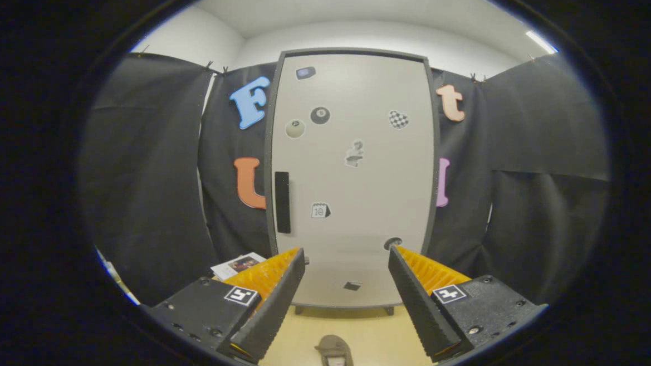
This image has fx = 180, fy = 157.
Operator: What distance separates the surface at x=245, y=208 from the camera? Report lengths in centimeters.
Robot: About 93.0 cm.
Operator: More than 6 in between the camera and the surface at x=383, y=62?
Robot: Yep.
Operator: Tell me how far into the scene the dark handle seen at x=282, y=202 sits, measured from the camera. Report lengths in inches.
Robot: The depth is 15.4 in.
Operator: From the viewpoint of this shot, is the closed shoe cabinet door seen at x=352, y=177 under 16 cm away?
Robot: Nope.
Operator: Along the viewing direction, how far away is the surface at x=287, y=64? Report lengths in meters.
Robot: Close to 0.371 m.
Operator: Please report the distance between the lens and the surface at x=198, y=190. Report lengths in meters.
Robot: Close to 0.914 m.
